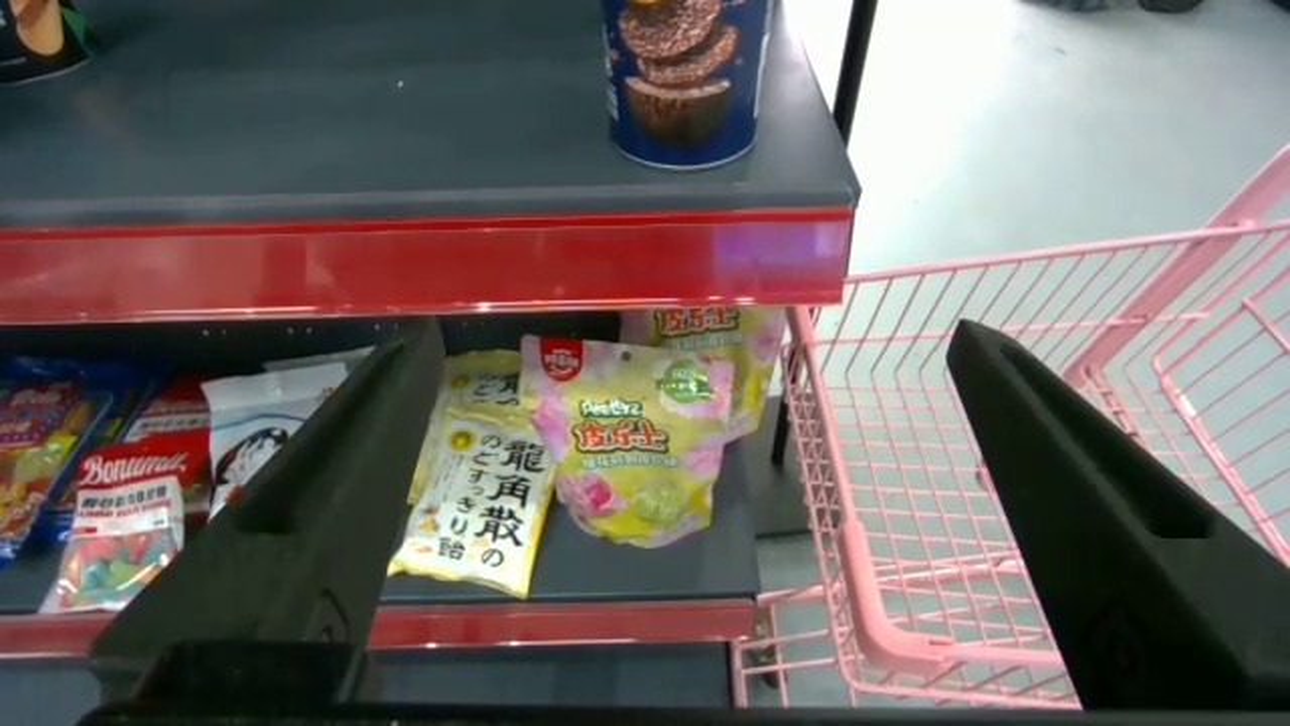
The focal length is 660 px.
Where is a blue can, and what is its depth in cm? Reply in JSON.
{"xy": [682, 43], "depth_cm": 24.0}
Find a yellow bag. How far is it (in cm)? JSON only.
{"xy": [625, 402], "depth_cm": 53.4}
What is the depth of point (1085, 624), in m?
0.085
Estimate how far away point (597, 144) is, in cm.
29.3
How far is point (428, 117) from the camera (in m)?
0.315
